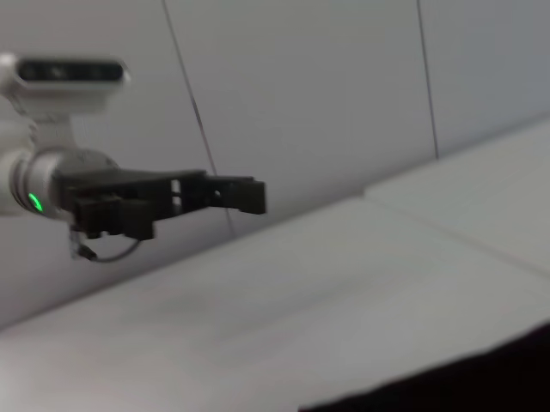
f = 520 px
estimated depth of the pale panelled wall at [326, 94] - 85.7cm
Distance (pixel [70, 301], the pale panelled wall at [326, 94]) - 52.6cm
pixel [192, 246] z-depth - 87.6cm
camera-to-pixel [116, 251] distance - 82.9cm
depth of pixel [70, 301] - 82.4cm
